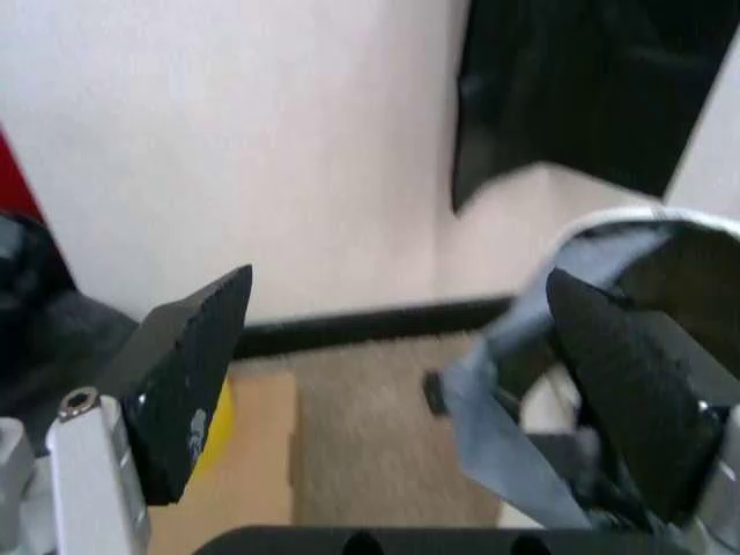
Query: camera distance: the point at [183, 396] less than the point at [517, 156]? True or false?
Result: True.
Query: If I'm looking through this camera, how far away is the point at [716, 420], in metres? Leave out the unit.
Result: 0.071
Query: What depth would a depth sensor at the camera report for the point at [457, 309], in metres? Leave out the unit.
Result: 0.587
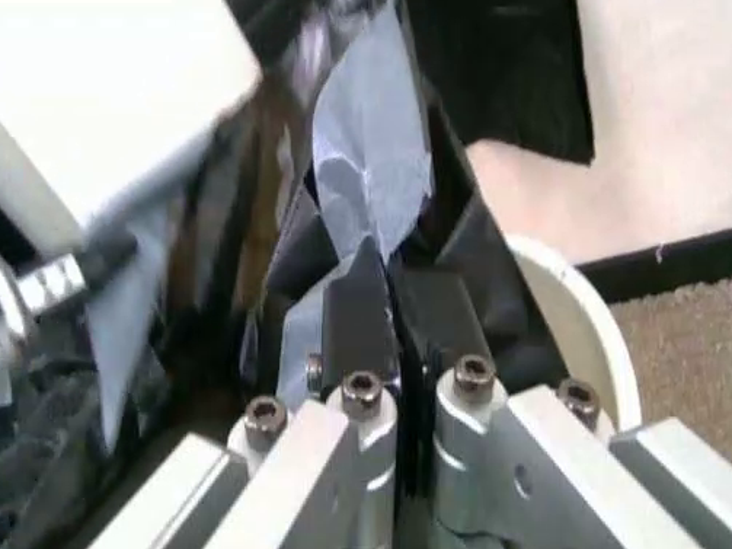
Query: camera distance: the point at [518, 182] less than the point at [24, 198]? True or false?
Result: True.
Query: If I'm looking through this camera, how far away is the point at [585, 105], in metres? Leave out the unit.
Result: 0.399
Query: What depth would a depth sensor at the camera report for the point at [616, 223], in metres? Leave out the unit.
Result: 0.545
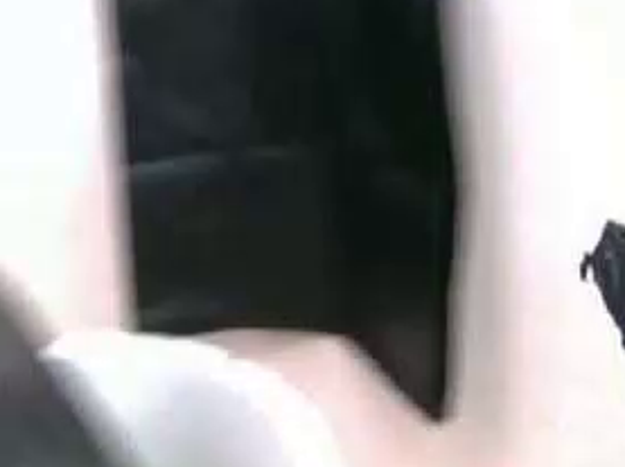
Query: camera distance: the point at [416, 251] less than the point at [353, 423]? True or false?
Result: True.
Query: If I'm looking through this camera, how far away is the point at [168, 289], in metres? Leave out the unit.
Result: 0.579
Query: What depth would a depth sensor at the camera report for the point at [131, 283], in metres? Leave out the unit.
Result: 0.572
